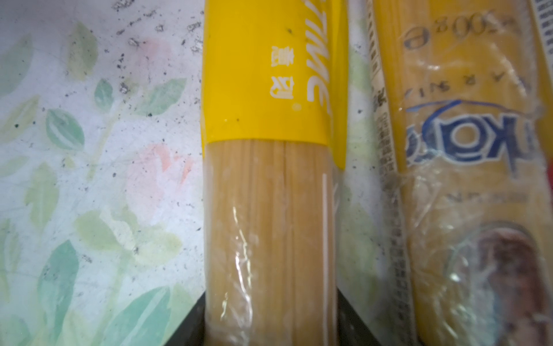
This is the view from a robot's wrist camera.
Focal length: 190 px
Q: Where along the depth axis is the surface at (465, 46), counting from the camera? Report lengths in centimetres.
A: 7.7 centimetres
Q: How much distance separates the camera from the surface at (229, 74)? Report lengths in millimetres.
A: 79 millimetres
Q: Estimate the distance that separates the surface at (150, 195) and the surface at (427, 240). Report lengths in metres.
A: 0.137 metres
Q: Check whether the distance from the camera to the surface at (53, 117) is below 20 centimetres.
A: Yes
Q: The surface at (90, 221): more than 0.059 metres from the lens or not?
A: Yes
